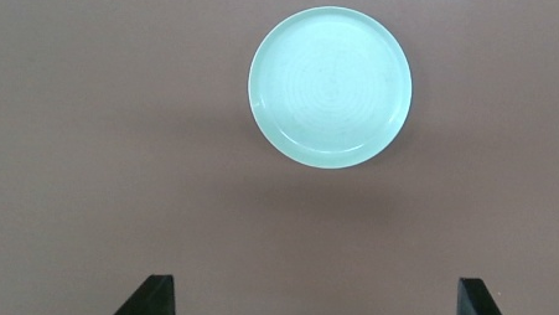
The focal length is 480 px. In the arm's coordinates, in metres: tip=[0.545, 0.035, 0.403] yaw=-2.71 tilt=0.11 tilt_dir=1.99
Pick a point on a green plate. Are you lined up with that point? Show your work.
Green plate: at (330, 87)
Spot straight below the gripper: (340, 92)
Offset right in the image ≈ -0.012 m
Offset up in the image ≈ 0.005 m
Image right, in the arm's axes = (cos(yaw), sin(yaw)) = (cos(-2.71), sin(-2.71)) = (-0.908, -0.418)
Image up, in the arm's axes = (-sin(yaw), cos(yaw)) = (0.418, -0.908)
Move = offset right × image right + offset up × image up = -0.012 × (-0.908, -0.418) + 0.005 × (0.418, -0.908) = (0.013, 0.000) m
New position = tip + move = (0.545, 0.035) + (0.013, 0.000) = (0.558, 0.035) m
Distance to move = √(0.013² + 0.000²) = 0.013 m
Lined up (within 0.02 m)? 0.013 < 0.02, so yes
